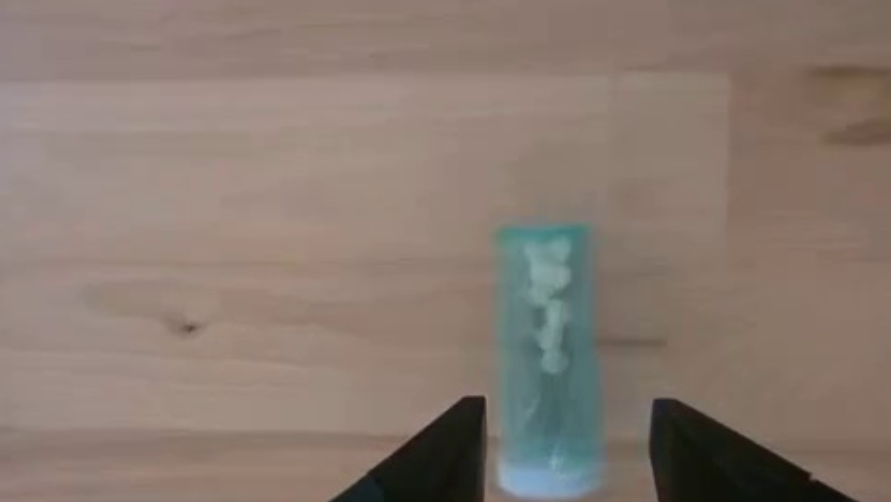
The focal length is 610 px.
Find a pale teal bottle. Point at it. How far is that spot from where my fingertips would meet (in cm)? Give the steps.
Where the fingertips would meet: at (575, 423), depth ≈ 10.9 cm
Pale teal bottle: at (545, 346), depth ≈ 15.5 cm
Forward = object depth - fingertip depth = 15.5 - 10.9 = 4.6 cm
Right of the fingertips ≈ -0.3 cm
Down from the fingertips ≈ -1.2 cm
Total distance = √(forward² + right² + down²) = √(4.6² + (-0.3)² + (-1.2)²) = 4.8 cm
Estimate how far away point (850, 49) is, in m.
0.140
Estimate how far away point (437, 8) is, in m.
0.143
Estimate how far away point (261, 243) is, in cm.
15.6
